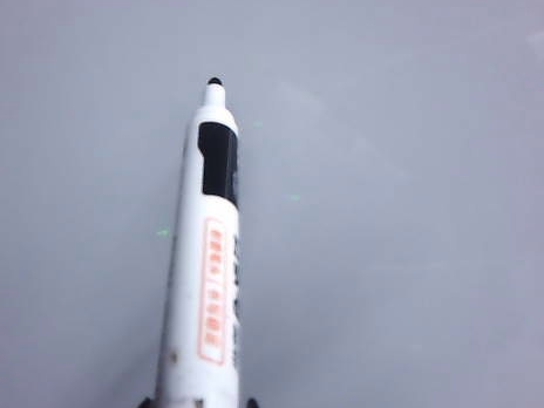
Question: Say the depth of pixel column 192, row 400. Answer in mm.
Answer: 82 millimeters

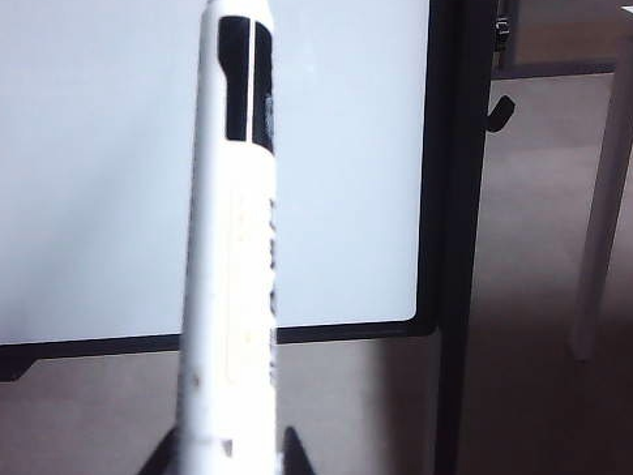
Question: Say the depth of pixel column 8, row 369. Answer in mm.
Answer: 458 millimeters

